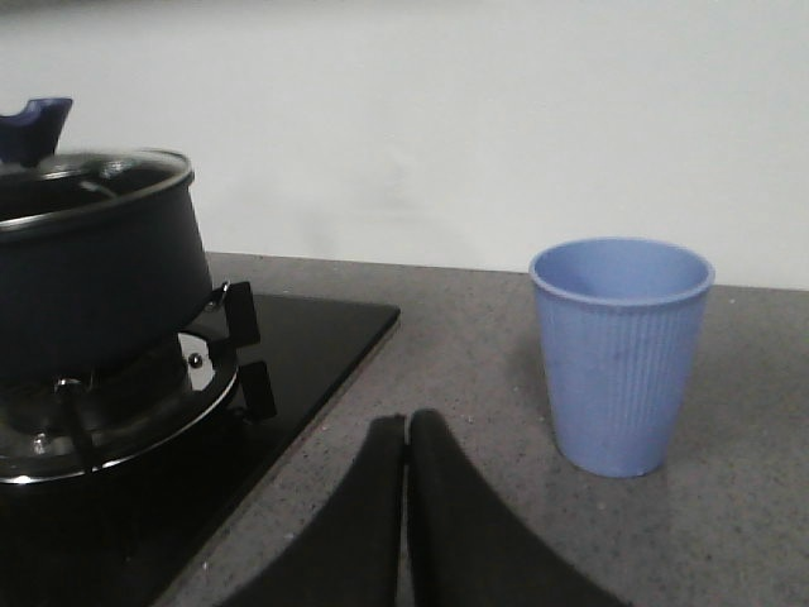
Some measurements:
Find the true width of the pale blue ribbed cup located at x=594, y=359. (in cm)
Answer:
Maybe 6.8 cm.
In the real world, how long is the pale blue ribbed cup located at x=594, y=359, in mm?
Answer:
I'd guess 119 mm.
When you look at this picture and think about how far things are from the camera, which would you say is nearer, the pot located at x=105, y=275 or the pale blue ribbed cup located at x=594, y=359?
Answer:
The pale blue ribbed cup is nearer.
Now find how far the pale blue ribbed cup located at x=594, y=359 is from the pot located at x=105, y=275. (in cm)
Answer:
The distance is about 24.6 cm.
